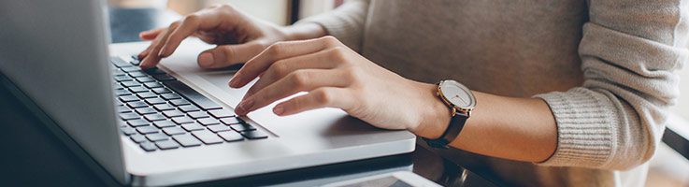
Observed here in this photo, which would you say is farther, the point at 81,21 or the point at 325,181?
the point at 325,181

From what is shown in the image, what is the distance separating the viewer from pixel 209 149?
0.39m

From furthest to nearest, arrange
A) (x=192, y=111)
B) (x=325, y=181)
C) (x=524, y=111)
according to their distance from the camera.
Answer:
(x=524, y=111)
(x=192, y=111)
(x=325, y=181)

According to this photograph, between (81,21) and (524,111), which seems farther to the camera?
(524,111)

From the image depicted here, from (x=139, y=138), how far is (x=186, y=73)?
0.24 meters

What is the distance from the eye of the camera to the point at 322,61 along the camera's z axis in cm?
49

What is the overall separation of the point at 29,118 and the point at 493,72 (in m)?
0.61

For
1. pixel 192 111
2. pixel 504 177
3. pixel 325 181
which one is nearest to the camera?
pixel 325 181

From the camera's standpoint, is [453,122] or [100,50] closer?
[100,50]

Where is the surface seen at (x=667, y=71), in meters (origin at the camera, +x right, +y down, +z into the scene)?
(0.37, -0.02, 0.61)

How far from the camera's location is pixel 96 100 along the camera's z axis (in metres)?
0.34

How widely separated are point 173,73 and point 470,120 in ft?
1.14

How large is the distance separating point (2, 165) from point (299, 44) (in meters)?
0.26

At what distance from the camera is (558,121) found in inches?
23.1

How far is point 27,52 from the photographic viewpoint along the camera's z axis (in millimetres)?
456

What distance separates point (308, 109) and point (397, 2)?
0.53 metres

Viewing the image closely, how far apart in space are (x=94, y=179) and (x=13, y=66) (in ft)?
0.71

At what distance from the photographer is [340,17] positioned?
1009mm

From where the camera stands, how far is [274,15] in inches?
99.1

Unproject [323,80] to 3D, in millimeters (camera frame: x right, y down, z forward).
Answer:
(-18, -11, 466)

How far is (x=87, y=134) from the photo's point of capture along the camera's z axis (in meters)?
0.38

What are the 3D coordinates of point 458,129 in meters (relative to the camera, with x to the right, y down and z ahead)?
(0.11, 0.04, 0.53)

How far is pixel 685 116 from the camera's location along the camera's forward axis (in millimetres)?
1162
